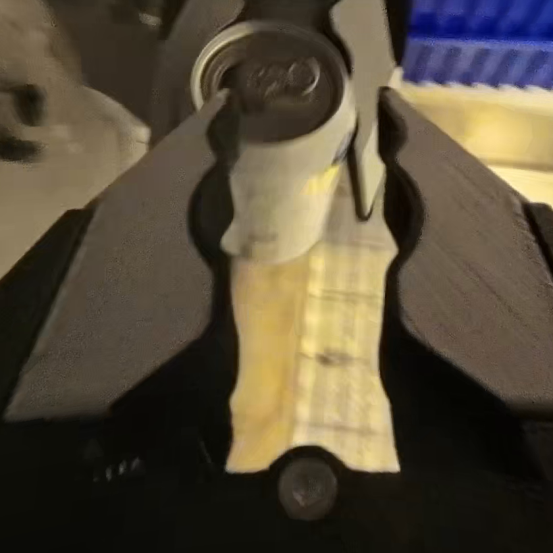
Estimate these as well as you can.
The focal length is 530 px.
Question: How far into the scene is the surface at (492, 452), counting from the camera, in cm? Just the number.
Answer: 7.0

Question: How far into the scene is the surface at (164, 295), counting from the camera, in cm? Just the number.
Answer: 8.1

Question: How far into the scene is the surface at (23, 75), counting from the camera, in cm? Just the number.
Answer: 26.8

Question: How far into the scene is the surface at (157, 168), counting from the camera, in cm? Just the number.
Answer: 10.2

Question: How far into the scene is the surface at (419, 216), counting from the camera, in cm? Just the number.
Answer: 9.2

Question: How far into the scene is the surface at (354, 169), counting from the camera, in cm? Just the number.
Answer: 20.0

